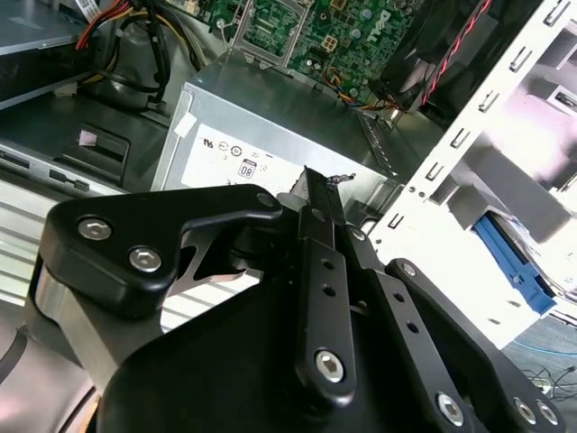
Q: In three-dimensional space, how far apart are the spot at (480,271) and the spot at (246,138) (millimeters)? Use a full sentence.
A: The spot at (246,138) lies at a distance from the spot at (480,271) of about 387 millimeters.
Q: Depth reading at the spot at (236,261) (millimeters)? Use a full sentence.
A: The estimated depth of the spot at (236,261) from the camera is 109 millimeters.
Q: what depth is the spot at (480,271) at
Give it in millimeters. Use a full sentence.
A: Along the camera's viewing axis, the spot at (480,271) is 458 millimeters out.
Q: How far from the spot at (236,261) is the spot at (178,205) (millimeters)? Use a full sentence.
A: The direct distance between the spot at (178,205) and the spot at (236,261) works out to 27 millimeters.
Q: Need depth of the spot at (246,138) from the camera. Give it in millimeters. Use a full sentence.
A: The picture puts the spot at (246,138) at a depth of 210 millimeters.
